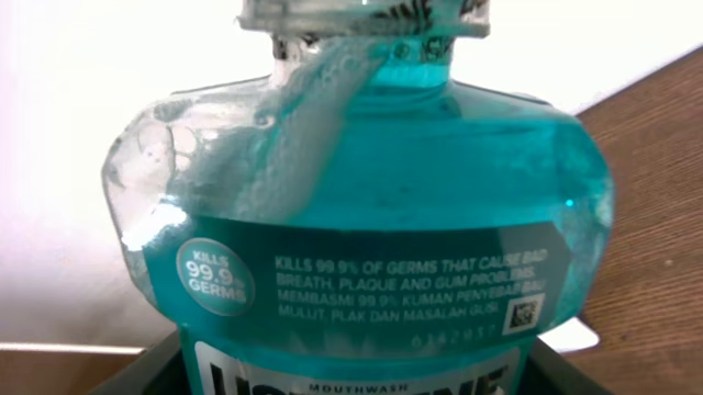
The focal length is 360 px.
Query: Camera-to-point at (63, 20) range? In cm, please.
Result: approx. 18 cm
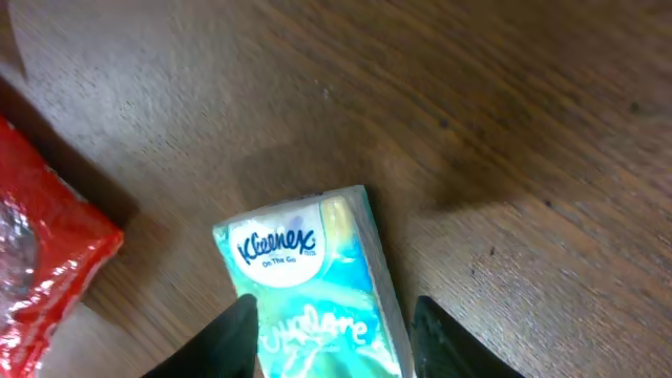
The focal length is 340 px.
Query: Camera-to-green tissue pack at (310, 282) range? In cm, please.
Result: approx. 11 cm
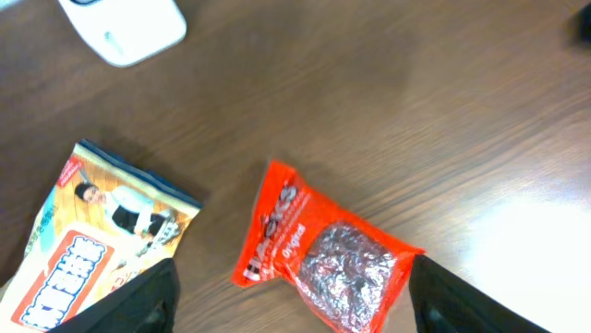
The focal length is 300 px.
Query: Camera-to-scanner at (125, 28) range? In cm, please.
Result: approx. 28 cm
